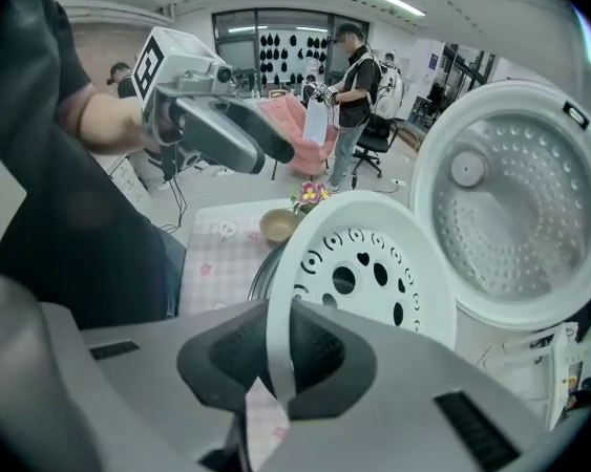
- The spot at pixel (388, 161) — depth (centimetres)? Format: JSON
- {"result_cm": 224.2}
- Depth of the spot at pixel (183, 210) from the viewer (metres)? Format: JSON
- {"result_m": 1.561}
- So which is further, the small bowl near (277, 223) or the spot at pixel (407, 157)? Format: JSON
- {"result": "spot at pixel (407, 157)"}
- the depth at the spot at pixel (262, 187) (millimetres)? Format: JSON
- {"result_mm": 1771}
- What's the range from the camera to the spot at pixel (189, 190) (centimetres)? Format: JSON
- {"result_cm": 173.2}
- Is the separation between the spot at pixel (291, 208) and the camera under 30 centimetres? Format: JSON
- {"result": false}
